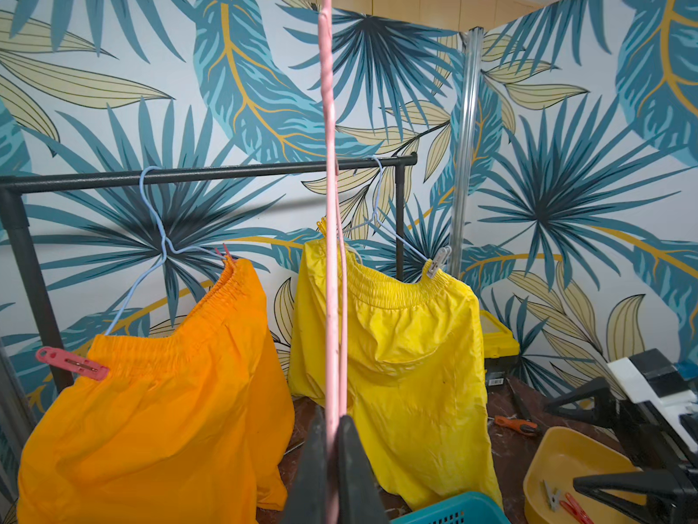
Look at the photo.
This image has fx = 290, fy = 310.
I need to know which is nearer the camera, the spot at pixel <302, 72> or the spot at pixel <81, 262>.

spot at pixel <81, 262>

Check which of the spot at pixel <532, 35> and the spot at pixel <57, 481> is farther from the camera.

spot at pixel <532, 35>

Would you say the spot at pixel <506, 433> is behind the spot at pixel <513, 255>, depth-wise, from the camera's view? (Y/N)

N.

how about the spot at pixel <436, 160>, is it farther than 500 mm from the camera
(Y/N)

Y.

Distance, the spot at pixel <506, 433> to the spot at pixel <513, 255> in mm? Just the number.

464

